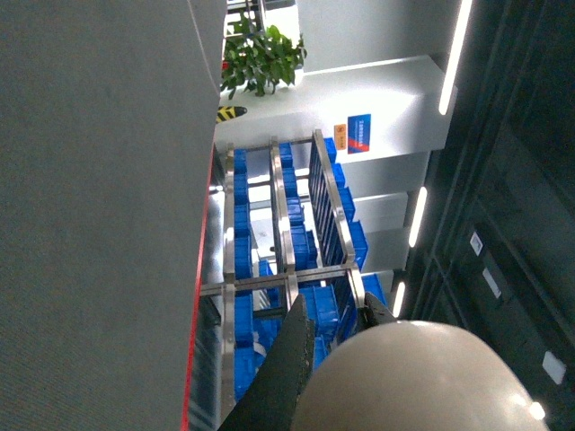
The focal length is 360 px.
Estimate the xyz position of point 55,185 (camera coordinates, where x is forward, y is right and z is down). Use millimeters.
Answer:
(326, -219, -34)

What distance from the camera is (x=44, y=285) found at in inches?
11.48

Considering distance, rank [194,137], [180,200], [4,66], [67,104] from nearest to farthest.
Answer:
[4,66] < [67,104] < [180,200] < [194,137]

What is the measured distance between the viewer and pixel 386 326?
0.085 metres

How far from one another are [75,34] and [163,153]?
246mm

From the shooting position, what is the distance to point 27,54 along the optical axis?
0.317 metres

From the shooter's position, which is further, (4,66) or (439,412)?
(4,66)

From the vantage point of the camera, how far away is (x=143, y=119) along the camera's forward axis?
0.559m

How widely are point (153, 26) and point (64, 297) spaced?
1.868ft

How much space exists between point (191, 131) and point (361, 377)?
843 millimetres

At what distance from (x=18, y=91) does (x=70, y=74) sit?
91mm

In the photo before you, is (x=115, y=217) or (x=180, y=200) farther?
(x=180, y=200)

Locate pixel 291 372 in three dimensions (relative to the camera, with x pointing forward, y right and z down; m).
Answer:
(0.080, -0.001, 0.033)

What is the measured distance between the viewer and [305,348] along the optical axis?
88mm

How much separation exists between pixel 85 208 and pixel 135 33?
0.364 metres

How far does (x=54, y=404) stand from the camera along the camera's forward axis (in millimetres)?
283

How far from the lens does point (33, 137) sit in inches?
12.09

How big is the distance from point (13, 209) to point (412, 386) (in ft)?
1.035

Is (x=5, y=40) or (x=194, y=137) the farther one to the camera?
(x=194, y=137)

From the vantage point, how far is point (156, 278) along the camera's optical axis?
518 millimetres

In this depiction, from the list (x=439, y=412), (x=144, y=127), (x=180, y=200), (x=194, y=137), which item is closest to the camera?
(x=439, y=412)

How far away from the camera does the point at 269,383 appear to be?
7.6 centimetres

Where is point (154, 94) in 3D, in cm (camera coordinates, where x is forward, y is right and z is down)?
(62.8, -24.8, -22.5)
